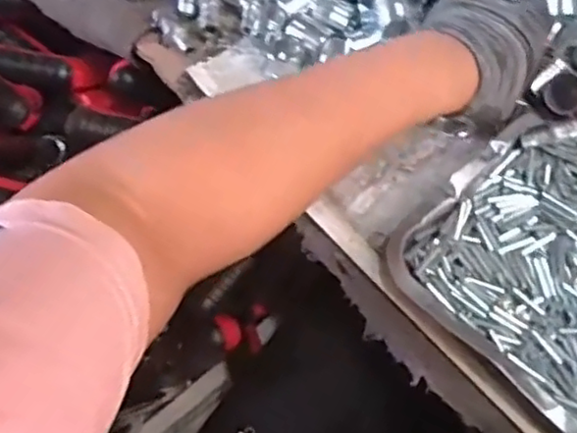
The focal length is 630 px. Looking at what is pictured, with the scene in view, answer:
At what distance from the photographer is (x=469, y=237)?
432 millimetres

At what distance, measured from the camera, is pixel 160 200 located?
0.337 m

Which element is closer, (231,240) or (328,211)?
(231,240)

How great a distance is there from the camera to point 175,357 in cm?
69.9

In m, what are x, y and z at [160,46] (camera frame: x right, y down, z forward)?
(-0.106, -0.145, 0.558)

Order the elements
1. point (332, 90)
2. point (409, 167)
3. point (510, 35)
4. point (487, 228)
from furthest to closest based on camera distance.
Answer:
point (409, 167) → point (487, 228) → point (510, 35) → point (332, 90)

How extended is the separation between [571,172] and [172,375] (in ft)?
1.520

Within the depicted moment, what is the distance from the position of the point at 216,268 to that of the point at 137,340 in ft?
0.265

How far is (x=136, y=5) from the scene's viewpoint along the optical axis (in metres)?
0.575

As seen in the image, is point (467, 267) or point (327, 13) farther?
point (327, 13)

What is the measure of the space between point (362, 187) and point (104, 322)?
0.801 ft

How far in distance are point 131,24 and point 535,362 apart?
1.400 feet

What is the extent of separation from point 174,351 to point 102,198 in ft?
1.274

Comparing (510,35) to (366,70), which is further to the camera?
(510,35)

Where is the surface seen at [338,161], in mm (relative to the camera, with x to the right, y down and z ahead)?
(30, -32, 369)

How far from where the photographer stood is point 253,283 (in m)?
0.620

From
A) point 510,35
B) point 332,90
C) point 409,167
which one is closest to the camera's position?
point 332,90

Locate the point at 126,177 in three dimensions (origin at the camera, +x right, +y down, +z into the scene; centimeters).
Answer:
(-8.1, -2.1, 34.2)

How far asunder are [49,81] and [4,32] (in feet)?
0.304

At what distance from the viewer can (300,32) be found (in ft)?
1.705

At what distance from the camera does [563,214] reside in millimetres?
419

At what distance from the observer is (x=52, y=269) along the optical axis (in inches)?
10.85

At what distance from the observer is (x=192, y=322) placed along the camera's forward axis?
698mm
